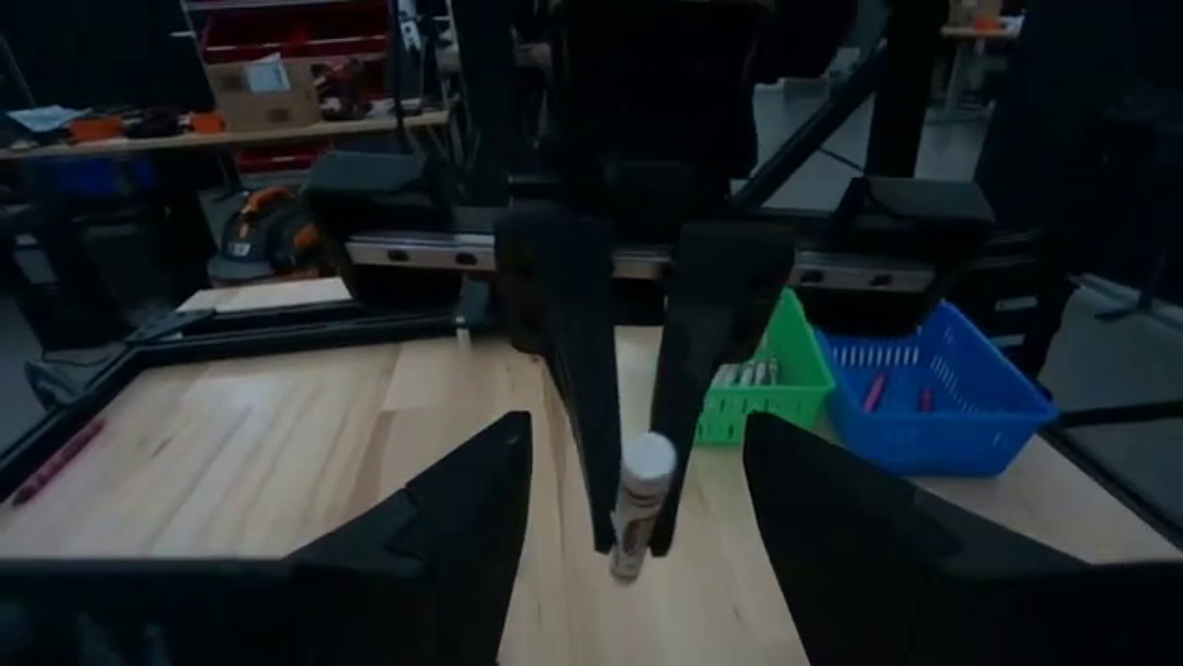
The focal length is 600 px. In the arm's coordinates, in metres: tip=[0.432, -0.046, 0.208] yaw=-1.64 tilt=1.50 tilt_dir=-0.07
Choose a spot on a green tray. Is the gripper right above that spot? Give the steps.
Green tray: pixel (795, 398)
Spot straight below the gripper: (653, 513)
Error right in the image: about 0.109 m
Error up in the image: about 0.245 m
Image right, in the arm's axes = (cos(yaw), sin(yaw)) = (cos(-1.64), sin(-1.64)) = (-0.069, -0.998)
Image up, in the arm's axes = (-sin(yaw), cos(yaw)) = (0.998, -0.069)
Move = error right * image right + error up * image up = 0.109 * (-0.069, -0.998) + 0.245 * (0.998, -0.069) = (0.237, -0.126) m
New position = tip + move = (0.432, -0.046) + (0.237, -0.126) = (0.669, -0.172) m
Length of the move = sqrt(0.237^2 + (-0.126)^2) = 0.268 m
Lined up (within 0.02 m)? 0.268 >= 0.02, so no
